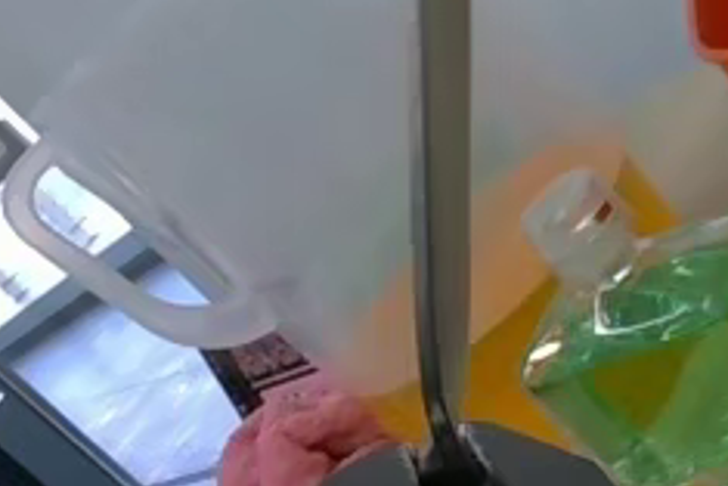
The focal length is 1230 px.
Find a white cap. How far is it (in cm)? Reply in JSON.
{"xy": [580, 224], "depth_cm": 39.4}
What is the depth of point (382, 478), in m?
0.082
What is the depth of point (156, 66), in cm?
47.5
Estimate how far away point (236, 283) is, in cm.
53.5
